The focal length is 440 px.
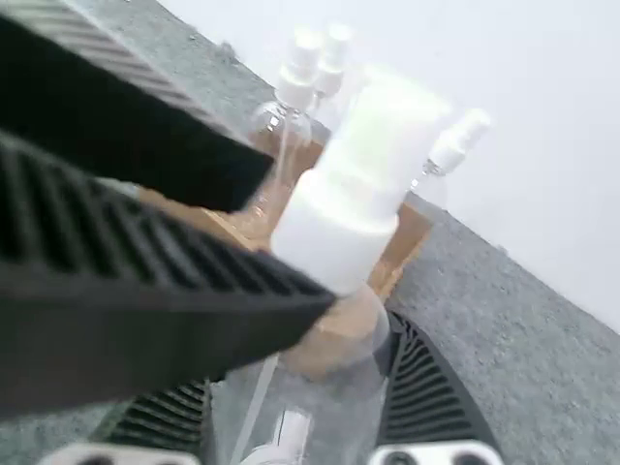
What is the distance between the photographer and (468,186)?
0.475 metres

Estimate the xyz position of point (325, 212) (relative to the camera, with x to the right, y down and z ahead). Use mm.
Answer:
(1, -4, 79)

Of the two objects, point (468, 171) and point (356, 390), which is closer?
point (356, 390)

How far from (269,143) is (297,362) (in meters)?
0.206

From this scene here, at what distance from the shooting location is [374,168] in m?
0.076

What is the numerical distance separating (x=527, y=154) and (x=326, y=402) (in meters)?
0.407

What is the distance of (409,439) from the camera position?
0.280 feet

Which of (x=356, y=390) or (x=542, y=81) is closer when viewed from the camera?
(x=356, y=390)

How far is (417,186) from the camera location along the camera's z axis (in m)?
0.300

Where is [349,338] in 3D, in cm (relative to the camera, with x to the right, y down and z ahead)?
(0.7, 2.4, 10.1)

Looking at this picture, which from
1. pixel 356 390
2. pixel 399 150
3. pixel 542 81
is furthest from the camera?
pixel 542 81

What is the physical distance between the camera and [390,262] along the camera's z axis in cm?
37.3

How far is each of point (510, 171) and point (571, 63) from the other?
0.110 metres

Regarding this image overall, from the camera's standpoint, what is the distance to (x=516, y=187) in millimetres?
450

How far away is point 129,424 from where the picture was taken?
82 mm

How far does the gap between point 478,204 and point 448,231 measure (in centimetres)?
4.7

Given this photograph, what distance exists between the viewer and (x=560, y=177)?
0.425 meters

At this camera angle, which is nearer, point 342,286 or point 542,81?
point 342,286

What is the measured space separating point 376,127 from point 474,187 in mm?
430

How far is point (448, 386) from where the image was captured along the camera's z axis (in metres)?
0.098

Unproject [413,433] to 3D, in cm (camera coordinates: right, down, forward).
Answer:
(1.8, 3.9, 8.6)

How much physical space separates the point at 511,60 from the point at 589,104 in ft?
0.259

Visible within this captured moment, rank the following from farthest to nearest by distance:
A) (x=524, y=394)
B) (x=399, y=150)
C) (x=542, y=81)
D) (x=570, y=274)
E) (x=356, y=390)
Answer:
(x=570, y=274), (x=542, y=81), (x=524, y=394), (x=356, y=390), (x=399, y=150)
